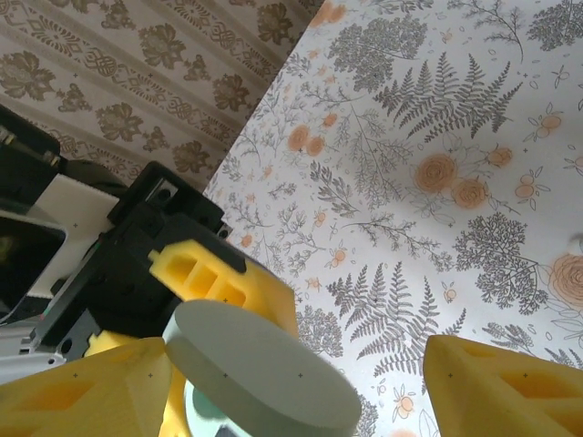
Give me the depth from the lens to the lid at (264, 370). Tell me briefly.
About 9.2 cm from the camera.
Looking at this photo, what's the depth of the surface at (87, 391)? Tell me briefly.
6.7 cm from the camera.
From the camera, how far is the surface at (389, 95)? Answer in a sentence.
The surface at (389, 95) sits about 41.4 cm away.
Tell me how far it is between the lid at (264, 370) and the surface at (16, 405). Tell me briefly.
About 5.1 cm apart.
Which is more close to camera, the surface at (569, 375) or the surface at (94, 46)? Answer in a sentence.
The surface at (569, 375) is closer.
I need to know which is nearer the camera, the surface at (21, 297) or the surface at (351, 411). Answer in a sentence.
I'd say the surface at (351, 411).
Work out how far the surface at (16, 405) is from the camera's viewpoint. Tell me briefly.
Around 6.1 cm.
